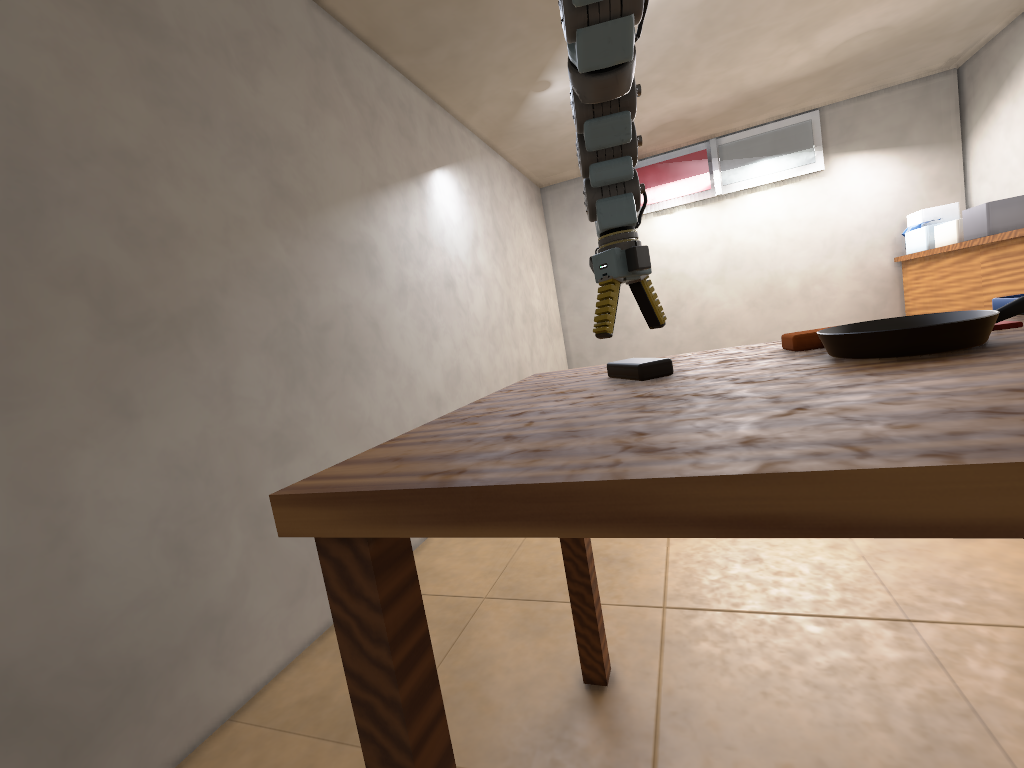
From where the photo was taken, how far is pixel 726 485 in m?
0.276

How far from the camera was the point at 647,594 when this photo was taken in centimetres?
147.0

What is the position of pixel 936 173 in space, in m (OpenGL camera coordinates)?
(3.502, 1.737, -3.797)

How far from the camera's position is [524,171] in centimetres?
433.4

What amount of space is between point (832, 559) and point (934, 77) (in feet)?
14.590

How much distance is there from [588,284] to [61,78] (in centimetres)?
428.4

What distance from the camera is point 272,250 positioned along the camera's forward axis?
156.0 cm

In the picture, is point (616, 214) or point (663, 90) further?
point (663, 90)

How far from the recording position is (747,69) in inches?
122.41

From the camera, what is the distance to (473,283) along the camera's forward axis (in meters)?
3.047

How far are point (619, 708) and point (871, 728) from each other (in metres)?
0.492

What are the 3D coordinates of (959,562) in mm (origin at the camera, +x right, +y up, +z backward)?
(1329, -530, -1367)

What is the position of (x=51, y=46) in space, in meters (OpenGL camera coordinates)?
(-1.053, 0.771, -1.052)

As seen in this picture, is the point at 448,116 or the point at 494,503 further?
the point at 448,116

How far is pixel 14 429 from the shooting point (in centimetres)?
91.9

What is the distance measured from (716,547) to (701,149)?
13.053ft

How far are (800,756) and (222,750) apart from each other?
1306mm

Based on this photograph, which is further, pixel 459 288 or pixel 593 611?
pixel 459 288

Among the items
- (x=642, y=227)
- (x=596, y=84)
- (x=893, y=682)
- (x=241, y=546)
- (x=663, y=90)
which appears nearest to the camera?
(x=596, y=84)

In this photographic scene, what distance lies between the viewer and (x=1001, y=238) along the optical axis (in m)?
2.643

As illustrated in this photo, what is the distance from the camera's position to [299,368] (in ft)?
5.270

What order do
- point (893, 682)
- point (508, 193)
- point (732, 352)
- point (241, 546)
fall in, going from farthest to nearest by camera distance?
point (508, 193) > point (241, 546) > point (893, 682) > point (732, 352)

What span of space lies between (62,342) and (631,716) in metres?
1.505
